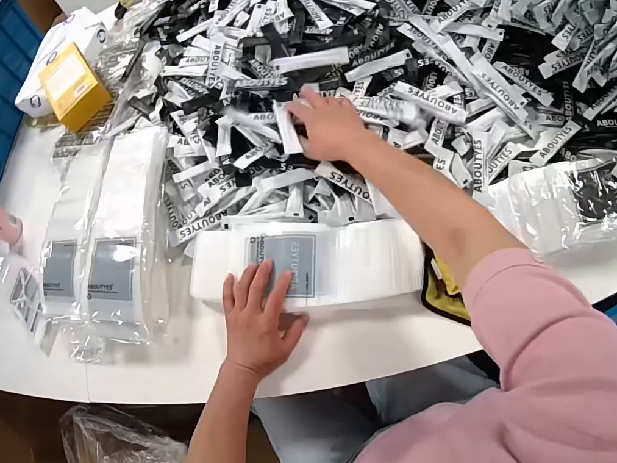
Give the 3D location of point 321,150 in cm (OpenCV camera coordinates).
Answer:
(1.7, -10.9, 49.5)

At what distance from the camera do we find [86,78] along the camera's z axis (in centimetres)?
65.5

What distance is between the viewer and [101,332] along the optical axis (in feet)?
1.636

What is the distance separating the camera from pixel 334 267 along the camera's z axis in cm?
48.8

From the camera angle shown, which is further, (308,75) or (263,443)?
(263,443)

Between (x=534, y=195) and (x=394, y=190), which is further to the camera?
(x=534, y=195)

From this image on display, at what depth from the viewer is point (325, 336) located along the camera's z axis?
0.502 meters

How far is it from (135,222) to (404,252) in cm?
39.1

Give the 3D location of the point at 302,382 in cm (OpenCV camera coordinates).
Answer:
(-1.1, 20.3, 47.4)

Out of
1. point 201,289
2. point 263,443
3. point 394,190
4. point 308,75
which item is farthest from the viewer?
point 263,443

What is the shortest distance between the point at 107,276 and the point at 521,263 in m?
0.529

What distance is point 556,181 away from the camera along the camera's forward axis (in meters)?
0.432

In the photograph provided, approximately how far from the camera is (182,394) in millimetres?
534

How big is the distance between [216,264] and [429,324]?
311 mm

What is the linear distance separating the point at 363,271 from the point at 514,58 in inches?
18.25

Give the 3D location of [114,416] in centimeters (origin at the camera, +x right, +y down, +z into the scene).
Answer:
(-41.4, 40.1, 64.6)

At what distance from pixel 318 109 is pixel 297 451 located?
0.561m

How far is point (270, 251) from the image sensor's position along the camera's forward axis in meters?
0.519

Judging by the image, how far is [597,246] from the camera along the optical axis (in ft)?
1.296

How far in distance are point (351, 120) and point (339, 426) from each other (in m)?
0.507

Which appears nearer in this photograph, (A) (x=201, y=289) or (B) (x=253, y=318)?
(B) (x=253, y=318)

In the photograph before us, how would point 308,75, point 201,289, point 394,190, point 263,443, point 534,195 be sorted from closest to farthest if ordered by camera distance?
point 394,190 < point 534,195 < point 201,289 < point 308,75 < point 263,443

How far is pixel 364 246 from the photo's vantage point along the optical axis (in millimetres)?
488
